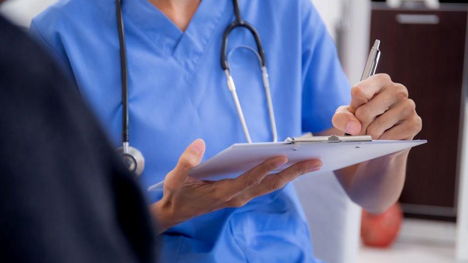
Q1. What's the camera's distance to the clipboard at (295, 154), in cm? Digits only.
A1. 93.1

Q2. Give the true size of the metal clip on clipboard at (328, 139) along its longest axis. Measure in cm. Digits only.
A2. 8.8

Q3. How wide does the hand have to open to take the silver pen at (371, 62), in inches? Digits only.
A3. 0.4

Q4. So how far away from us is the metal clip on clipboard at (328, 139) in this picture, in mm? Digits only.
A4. 898

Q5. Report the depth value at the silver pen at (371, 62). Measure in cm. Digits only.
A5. 102.6

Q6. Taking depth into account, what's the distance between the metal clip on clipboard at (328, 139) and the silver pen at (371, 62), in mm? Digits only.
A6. 167

